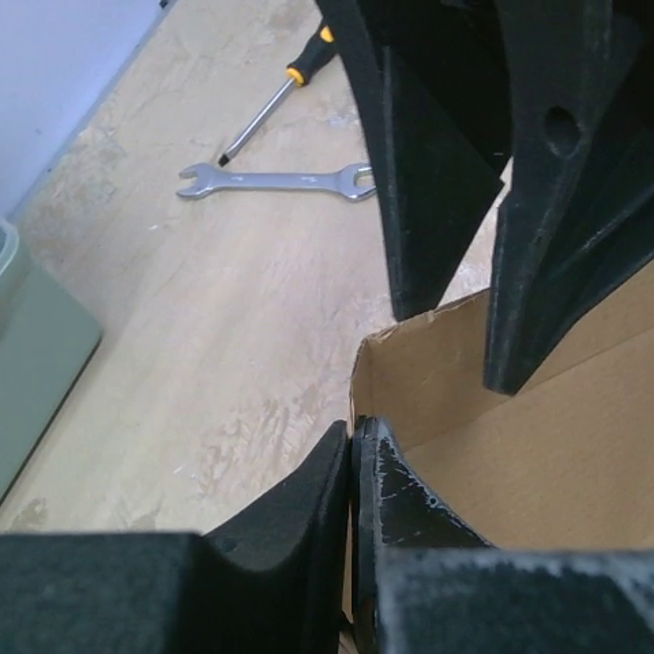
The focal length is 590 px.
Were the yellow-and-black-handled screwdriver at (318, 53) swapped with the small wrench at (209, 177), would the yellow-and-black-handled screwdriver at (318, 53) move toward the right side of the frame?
no
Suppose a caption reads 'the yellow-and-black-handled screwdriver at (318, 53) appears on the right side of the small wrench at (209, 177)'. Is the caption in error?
no
